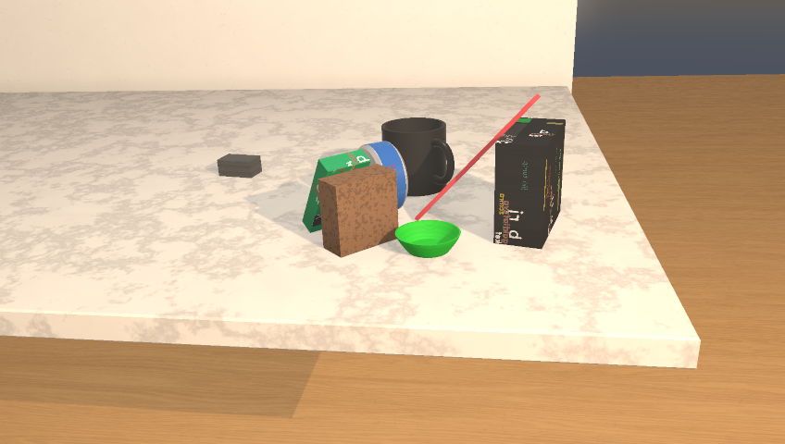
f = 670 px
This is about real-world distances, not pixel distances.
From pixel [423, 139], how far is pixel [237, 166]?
29.4 cm
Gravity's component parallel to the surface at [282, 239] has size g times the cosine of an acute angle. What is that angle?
90°
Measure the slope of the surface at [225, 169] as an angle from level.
90°
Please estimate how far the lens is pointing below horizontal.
22°
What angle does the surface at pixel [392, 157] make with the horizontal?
42°
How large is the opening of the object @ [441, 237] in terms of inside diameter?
6.6 cm
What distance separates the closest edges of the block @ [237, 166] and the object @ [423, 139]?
20.1 cm
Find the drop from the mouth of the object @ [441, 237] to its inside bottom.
1.7 cm
